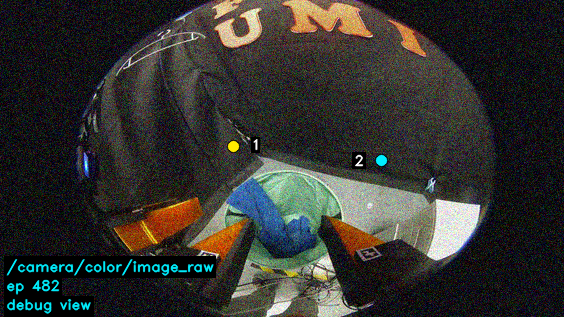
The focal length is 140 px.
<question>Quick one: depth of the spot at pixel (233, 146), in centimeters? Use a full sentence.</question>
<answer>The photo places the spot at pixel (233, 146) at a depth of 113.4 cm.</answer>
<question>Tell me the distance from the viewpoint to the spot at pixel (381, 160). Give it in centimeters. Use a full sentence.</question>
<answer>From the viewpoint of this photo, the spot at pixel (381, 160) is 80.2 cm away.</answer>
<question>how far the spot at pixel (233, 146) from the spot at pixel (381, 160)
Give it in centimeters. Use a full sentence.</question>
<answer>Taking depth into account, the spot at pixel (233, 146) and the spot at pixel (381, 160) are 116.0 cm apart.</answer>
